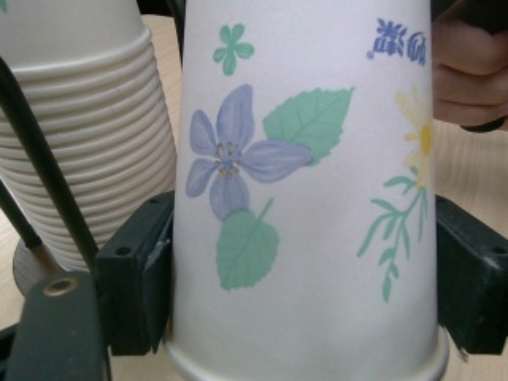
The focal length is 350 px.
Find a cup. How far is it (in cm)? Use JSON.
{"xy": [305, 183], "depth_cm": 5.2}
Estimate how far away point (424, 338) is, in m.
0.059
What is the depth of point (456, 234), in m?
0.065
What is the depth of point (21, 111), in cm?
9.4
